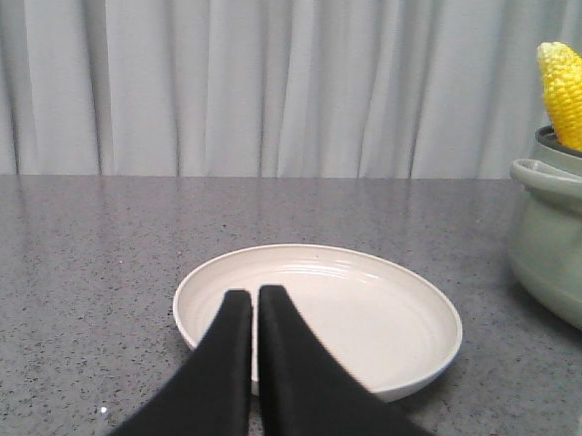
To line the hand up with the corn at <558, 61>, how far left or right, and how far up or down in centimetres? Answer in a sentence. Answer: The offset is 23.0 cm right and 2.9 cm up.
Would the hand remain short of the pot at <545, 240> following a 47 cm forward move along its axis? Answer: No.
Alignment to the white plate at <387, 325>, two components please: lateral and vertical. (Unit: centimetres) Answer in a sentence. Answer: Shift 10.3 cm right and 15.0 cm down.
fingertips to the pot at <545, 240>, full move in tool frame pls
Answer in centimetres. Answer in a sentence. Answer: The fingertips will meet the pot at <545, 240> after a gripper-frame move of 22.1 cm right, 9.5 cm down and 22.6 cm forward.
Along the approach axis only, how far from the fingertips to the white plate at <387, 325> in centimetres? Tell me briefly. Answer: Still 20.1 cm.
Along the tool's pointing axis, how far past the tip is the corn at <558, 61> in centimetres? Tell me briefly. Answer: 27.2 cm in the pointing direction.
